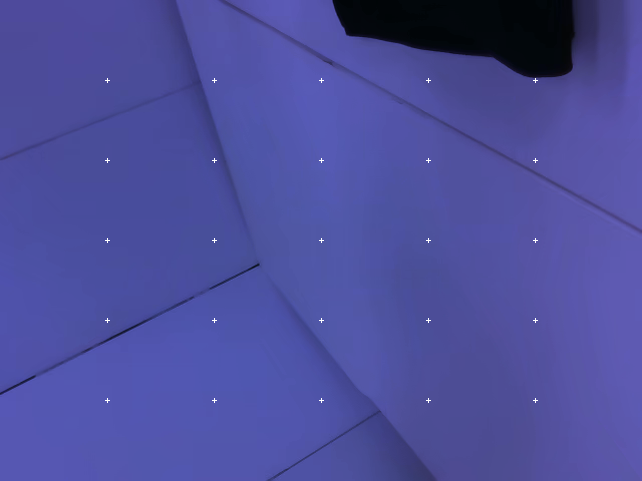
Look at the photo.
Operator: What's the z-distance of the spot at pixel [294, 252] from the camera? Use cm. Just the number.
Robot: 94.5
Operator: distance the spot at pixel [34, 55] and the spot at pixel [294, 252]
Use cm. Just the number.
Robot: 45.6
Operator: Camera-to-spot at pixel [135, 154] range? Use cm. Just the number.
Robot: 99.0
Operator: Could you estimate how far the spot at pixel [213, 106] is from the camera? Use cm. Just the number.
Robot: 99.1
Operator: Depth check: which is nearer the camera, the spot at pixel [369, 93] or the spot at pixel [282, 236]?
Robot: spot at pixel [369, 93]
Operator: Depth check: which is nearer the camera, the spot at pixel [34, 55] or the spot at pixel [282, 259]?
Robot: spot at pixel [34, 55]
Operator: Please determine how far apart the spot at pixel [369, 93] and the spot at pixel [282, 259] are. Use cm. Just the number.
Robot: 55.7
